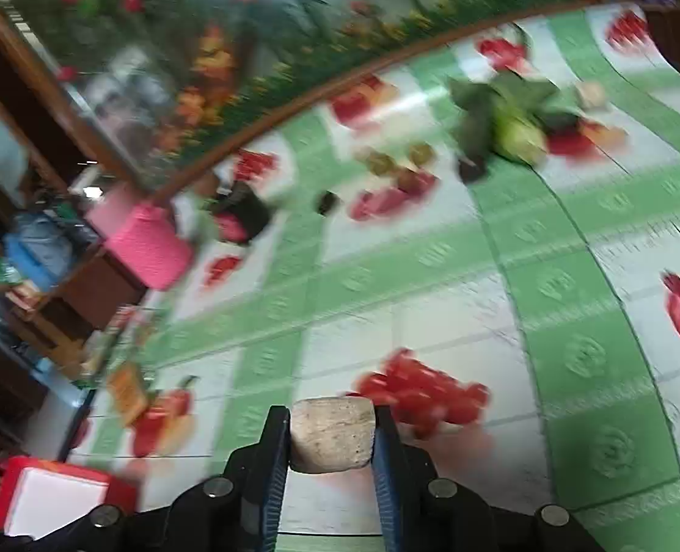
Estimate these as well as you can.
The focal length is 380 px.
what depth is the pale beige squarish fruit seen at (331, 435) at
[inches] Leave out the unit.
4.1
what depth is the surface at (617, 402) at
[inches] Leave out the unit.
4.8
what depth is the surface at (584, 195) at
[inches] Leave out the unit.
8.6
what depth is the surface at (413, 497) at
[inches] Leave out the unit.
2.7
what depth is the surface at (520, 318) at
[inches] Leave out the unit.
7.1
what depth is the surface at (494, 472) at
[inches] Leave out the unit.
5.2
